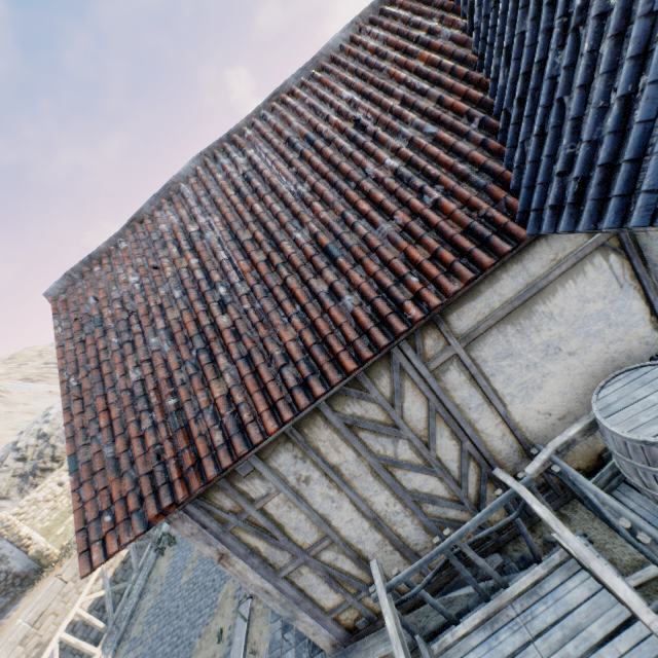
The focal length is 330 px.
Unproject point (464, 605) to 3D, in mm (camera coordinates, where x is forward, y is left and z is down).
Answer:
(3568, -1466, 2994)

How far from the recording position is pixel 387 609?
10.0ft

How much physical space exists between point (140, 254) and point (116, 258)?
1.66 ft

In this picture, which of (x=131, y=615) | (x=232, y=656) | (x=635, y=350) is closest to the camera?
(x=635, y=350)

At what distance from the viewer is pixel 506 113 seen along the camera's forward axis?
3.15 metres

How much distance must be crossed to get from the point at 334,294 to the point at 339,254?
451 millimetres

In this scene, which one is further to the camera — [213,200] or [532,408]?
[213,200]

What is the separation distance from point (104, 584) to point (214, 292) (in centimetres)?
882

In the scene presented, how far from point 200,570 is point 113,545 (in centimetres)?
528

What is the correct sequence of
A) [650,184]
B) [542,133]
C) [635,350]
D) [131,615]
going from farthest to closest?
[131,615] → [635,350] → [542,133] → [650,184]

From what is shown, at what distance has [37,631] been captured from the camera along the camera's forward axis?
12062 millimetres

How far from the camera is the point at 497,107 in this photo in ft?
10.8

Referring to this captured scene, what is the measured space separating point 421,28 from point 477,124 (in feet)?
6.66

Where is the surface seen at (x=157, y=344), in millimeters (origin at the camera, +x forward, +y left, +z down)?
(4078, 2122, 198)

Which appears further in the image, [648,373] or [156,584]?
[156,584]

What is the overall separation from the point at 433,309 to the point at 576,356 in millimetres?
1705

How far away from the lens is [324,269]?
3449 mm

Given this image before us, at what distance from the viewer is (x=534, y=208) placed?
2697mm

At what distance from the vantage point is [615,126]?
6.68ft

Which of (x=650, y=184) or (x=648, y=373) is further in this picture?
(x=648, y=373)

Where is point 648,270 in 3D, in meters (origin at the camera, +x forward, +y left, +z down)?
(3.17, -3.08, -0.56)

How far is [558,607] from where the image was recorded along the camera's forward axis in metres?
3.06

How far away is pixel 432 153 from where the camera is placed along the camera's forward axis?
349 cm
